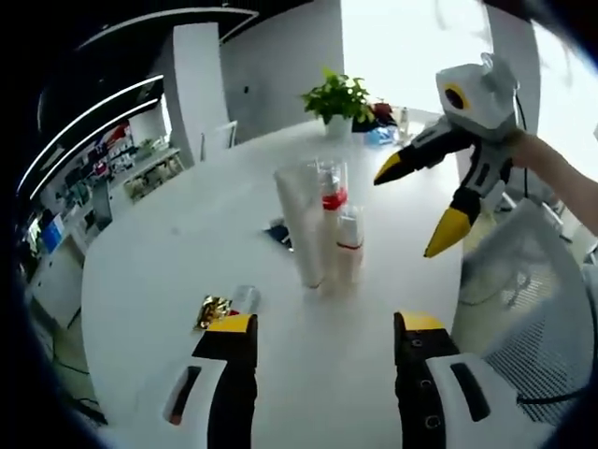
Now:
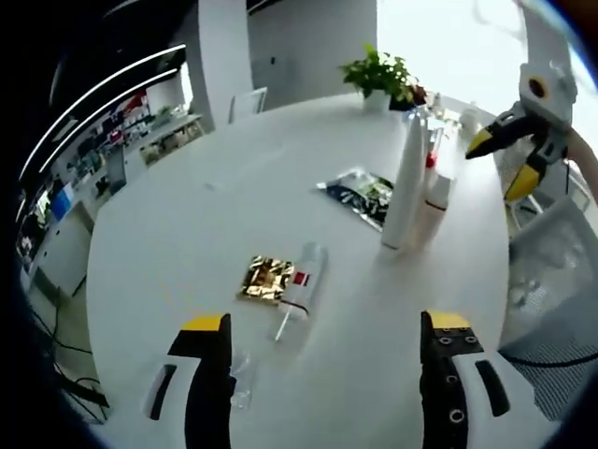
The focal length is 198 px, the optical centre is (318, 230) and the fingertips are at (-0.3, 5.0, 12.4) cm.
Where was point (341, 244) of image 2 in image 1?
[274, 284]
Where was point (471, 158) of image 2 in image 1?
[382, 183]
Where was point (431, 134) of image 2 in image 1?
[334, 175]
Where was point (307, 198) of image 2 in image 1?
[252, 241]
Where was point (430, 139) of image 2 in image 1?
[333, 181]
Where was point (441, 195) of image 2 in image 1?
[350, 236]
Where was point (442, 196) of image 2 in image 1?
[351, 237]
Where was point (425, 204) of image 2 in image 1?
[337, 245]
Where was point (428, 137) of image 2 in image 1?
[331, 180]
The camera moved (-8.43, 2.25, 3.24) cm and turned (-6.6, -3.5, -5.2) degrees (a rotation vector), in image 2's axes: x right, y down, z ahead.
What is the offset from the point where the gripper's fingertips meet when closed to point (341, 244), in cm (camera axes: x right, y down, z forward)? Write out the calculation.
In image 1: (274, 284)
Lens distortion: small
With the camera's turn undone = (274, 284) rotated by (6.6, 3.5, 5.2) degrees = (284, 256)
Disparity in x = 284 - 341 = -57 px
Pixels from centre = 284 - 318 = -34 px
Depth = (focal length * move right - pixels from centre * move ahead) / disparity = (198 * (-8.43) - (-34) * 3.24) / (-57) = (-1669.14 - (-110.16)) / (-57) = -1558.98 / (-57) = 27.4 cm
Right of the camera = (x - centre x) * depth / focal length = (341 - 318) * 27.4 / 198 = 3.2 cm
Down from the camera = (y - centre y) * depth / focal length = (244 - 230) * 27.4 / 198 = 1.9 cm
Offset = (right, down, depth) - fingertips = (3.2, 1.9, 27.4) - (-0.3, 5.0, 12.4) = (3.5, -3.1, 15.0) cm
Between the fingers? no
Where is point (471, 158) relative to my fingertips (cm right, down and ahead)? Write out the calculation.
In image 1: (382, 183)
Lens distortion: too large to triangulate
Depth: about 16.7 cm
Right of the camera: about 17.7 cm
Down from the camera: about -8.3 cm
Offset = (right, down, depth) - fingertips = (17.7, -8.3, 16.7) - (-0.3, 5.0, 12.4) = (18.0, -13.3, 4.3) cm
Between the fingers? no
